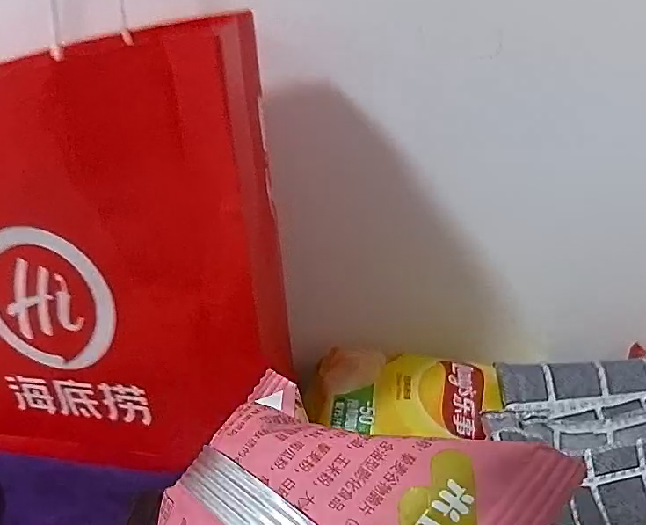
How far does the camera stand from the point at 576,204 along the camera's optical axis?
1.116ft

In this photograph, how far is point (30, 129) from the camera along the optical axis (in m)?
0.198

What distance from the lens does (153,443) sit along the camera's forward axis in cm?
27.9

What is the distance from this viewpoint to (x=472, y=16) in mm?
292

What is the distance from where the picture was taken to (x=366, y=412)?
0.315m

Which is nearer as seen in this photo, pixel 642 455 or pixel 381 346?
pixel 642 455

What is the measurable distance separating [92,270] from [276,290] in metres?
0.104

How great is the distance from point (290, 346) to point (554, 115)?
0.236m

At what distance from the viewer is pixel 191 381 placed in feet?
0.841

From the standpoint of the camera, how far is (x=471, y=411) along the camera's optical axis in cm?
32.2

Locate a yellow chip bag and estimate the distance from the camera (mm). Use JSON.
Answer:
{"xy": [425, 406], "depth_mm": 322}

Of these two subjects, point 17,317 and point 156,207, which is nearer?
point 156,207

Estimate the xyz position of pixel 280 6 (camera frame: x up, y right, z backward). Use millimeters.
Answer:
(152, -21, -294)

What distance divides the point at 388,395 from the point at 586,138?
21.3 centimetres

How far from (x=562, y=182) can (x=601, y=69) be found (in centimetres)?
8.2

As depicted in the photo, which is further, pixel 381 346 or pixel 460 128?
pixel 381 346

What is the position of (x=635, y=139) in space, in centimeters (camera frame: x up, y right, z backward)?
(9.2, 21.0, -31.7)

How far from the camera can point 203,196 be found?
20.8cm
